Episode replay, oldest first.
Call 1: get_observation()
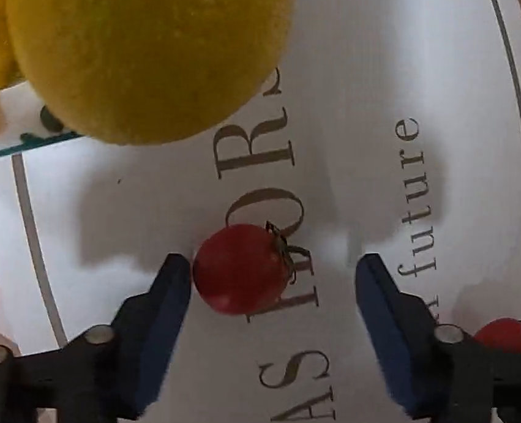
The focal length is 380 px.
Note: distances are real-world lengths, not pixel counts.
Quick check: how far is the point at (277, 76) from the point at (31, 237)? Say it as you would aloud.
Eleven centimetres
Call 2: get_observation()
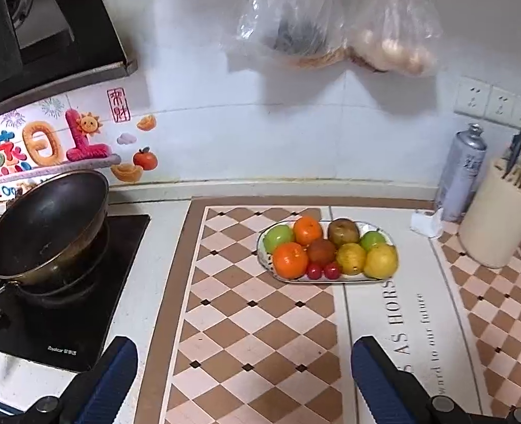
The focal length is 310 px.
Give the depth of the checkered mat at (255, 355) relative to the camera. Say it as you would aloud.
Forty-five centimetres
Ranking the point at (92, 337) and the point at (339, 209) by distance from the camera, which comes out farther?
The point at (339, 209)
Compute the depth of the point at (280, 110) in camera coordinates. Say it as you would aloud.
Sixty-two centimetres
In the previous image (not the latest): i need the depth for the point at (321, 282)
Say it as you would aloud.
Fourteen centimetres
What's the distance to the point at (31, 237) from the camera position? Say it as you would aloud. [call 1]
Twelve centimetres
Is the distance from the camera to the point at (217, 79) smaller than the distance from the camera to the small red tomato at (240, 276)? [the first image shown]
Yes
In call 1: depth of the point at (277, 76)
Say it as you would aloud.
Thirteen centimetres
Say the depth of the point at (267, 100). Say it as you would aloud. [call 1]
Thirteen centimetres
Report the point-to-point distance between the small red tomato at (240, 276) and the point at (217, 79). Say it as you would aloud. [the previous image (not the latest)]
Six centimetres
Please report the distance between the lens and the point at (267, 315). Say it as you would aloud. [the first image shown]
Fourteen centimetres
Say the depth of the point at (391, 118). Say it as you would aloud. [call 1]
Fourteen centimetres
